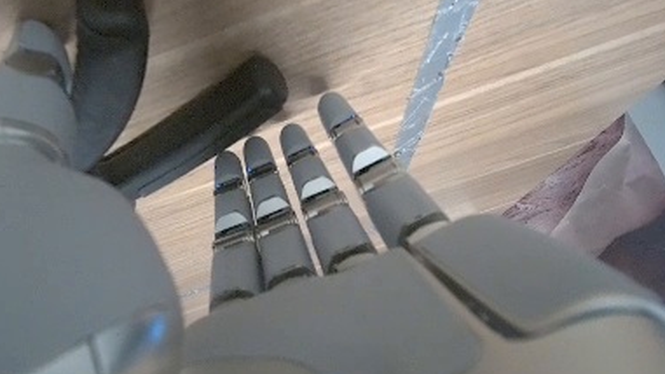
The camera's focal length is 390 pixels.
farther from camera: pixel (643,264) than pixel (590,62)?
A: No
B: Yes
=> B
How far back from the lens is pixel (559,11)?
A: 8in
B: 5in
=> A
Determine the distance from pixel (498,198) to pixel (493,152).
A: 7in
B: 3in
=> A
